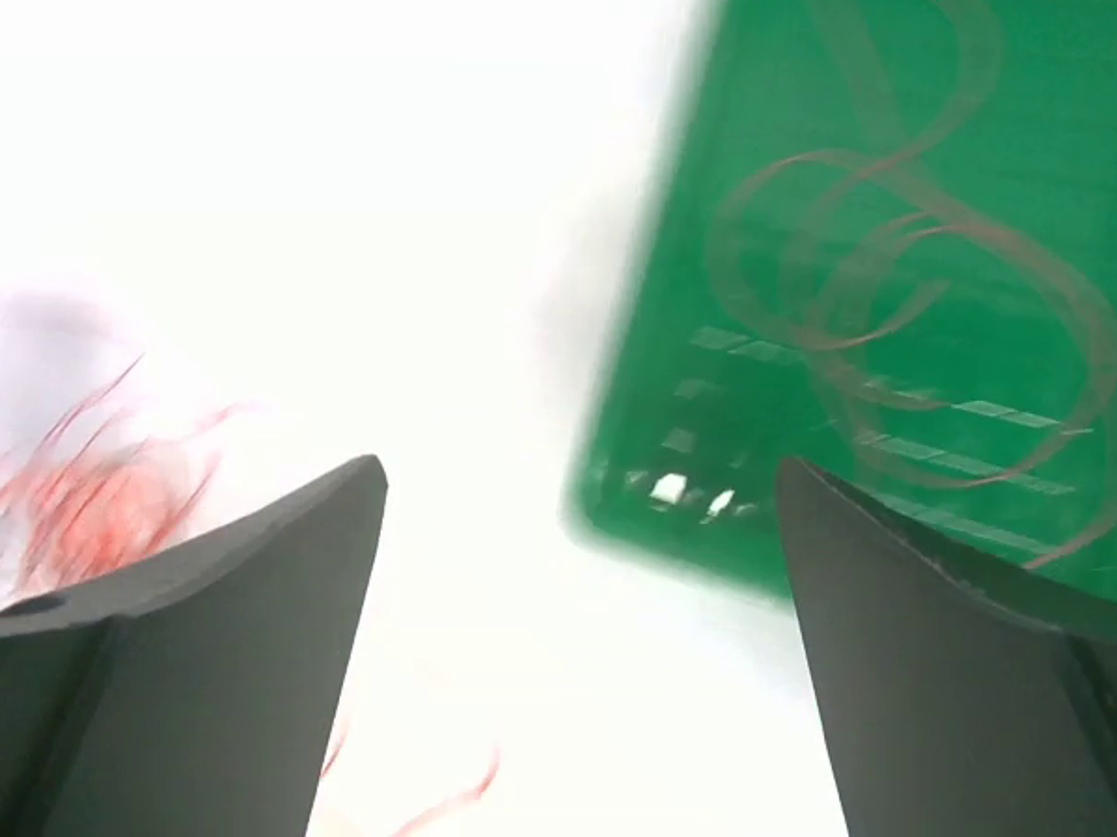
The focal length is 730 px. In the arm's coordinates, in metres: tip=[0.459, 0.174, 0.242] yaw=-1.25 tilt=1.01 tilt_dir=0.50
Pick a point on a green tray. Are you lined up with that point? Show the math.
Green tray: at (907, 278)
Where the gripper would land, going straight down: (700, 472)
Offset right in the image ≈ 0.100 m
Offset up in the image ≈ 0.092 m
Image right, in the arm's axes = (cos(yaw), sin(yaw)) = (cos(-1.25), sin(-1.25)) = (0.315, -0.949)
Image up, in the arm's axes = (-sin(yaw), cos(yaw)) = (0.949, 0.315)
Move = offset right · image right + offset up · image up = 0.100 · (0.315, -0.949) + 0.092 · (0.949, 0.315) = (0.119, -0.066) m
Goal = tip + move = (0.459, 0.174) + (0.119, -0.066) = (0.578, 0.108) m
Distance to move = √(0.119² + (-0.066)²) = 0.136 m
Lined up (within 0.02 m)? 0.136 ≥ 0.02, so no
